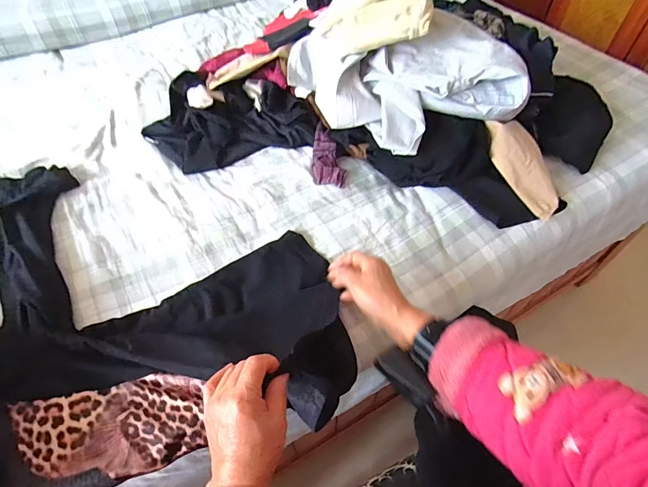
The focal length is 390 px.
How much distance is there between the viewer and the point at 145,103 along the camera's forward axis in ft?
3.078

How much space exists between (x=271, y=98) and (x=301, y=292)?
461 mm

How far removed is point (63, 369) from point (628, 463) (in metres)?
0.601

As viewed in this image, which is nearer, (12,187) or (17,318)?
(17,318)

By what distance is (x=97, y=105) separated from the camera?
0.933 metres

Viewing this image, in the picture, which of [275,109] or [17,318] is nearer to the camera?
[17,318]

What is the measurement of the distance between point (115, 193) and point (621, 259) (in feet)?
5.775

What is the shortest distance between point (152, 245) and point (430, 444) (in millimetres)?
525

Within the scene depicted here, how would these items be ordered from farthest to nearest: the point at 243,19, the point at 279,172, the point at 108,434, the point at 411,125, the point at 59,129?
the point at 243,19 → the point at 59,129 → the point at 279,172 → the point at 411,125 → the point at 108,434

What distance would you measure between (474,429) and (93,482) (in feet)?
1.392

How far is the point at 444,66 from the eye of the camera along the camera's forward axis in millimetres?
703

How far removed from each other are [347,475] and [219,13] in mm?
1680

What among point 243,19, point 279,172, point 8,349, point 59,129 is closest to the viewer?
point 8,349

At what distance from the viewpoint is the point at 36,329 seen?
20.74 inches

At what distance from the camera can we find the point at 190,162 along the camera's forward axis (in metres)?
0.771

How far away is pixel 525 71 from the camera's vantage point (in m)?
0.667

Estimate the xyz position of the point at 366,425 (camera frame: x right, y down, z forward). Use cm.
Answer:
(19.6, 83.7, 172.6)

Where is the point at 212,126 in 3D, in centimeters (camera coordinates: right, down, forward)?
(-22.2, -23.2, 80.3)

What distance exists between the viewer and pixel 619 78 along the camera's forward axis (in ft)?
3.033

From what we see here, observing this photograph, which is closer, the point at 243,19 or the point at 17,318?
the point at 17,318

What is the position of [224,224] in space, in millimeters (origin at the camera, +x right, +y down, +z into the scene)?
(-171, -31, 676)

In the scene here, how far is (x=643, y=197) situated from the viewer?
0.841 metres

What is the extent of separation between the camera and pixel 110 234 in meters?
0.671
